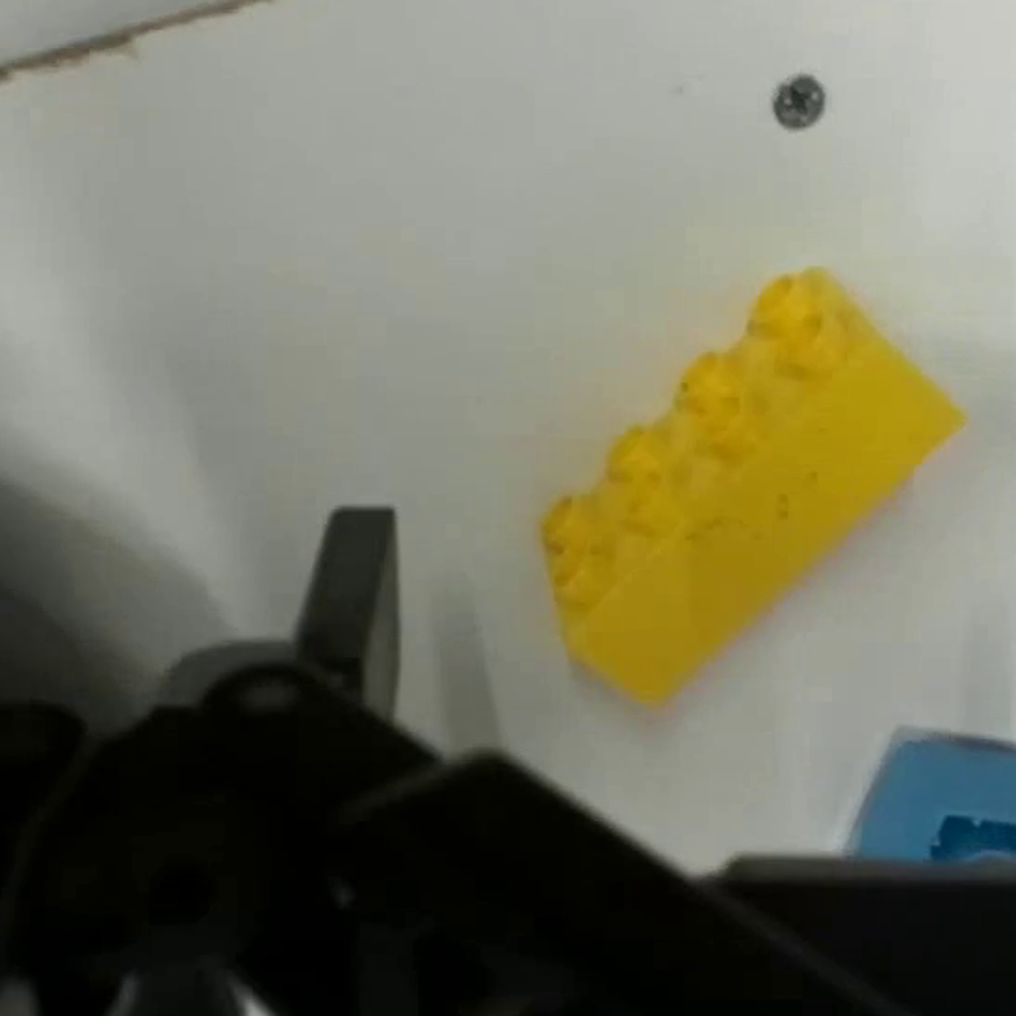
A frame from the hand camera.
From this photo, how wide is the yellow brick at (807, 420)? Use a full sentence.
The breadth of the yellow brick at (807, 420) is about 4.1 centimetres.
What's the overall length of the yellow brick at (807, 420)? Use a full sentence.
Based on the photo, the length of the yellow brick at (807, 420) is estimated at 8.4 centimetres.
